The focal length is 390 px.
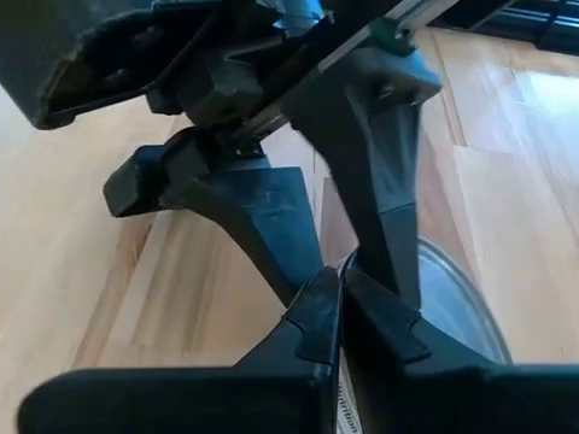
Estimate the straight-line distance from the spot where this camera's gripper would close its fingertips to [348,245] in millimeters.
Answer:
101

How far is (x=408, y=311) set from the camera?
7.7cm

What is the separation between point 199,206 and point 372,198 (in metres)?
0.075

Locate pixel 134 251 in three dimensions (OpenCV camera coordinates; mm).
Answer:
(-77, 17, 198)

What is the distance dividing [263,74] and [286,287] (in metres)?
0.077

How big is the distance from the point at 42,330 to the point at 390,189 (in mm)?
156

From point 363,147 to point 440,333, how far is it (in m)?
0.067

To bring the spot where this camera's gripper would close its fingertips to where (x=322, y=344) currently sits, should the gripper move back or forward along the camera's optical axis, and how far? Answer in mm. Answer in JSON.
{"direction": "back", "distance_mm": 44}

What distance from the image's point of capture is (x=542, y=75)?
1.097 feet

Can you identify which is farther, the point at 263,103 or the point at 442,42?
the point at 442,42

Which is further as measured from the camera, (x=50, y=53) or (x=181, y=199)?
(x=181, y=199)

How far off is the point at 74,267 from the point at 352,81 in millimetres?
156

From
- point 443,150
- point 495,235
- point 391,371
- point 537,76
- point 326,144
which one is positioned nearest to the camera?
point 391,371

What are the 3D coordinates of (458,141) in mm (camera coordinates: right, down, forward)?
(119, -53, 270)

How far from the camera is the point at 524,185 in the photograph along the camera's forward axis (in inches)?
9.77

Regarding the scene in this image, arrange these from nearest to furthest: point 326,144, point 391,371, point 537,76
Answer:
point 391,371 < point 326,144 < point 537,76

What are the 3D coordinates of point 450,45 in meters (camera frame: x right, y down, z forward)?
(0.149, -0.159, 0.354)

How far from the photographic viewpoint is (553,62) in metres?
0.351

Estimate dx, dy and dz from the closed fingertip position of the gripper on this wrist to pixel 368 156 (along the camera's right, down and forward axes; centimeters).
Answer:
(0.9, -3.7, 1.2)

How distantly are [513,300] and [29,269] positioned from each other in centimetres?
23.7

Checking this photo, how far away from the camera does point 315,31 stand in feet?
0.391

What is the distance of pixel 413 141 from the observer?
133 mm

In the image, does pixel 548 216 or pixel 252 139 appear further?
pixel 548 216

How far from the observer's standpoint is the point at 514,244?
0.714 feet

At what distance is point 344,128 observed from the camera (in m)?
0.121

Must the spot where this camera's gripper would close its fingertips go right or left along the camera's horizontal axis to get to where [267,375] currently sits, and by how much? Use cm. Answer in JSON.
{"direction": "left", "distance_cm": 1.8}

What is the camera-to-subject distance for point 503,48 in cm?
35.8
